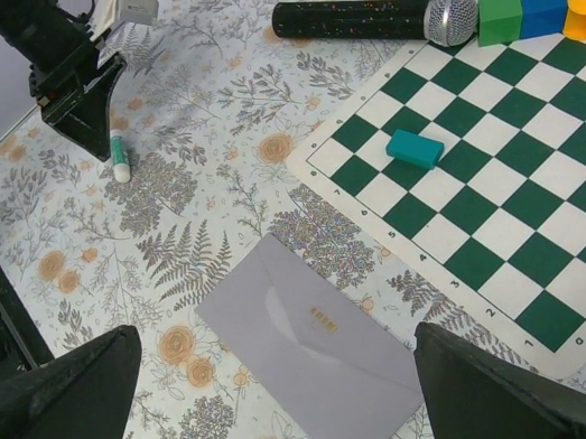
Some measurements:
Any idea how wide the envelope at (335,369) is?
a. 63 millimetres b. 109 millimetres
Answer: b
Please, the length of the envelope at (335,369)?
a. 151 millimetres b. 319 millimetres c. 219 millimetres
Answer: c
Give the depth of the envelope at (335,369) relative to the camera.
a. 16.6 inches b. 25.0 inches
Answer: a
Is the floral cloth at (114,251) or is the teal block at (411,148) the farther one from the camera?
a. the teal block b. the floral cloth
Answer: b
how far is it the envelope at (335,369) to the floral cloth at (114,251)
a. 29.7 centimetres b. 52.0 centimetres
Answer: a
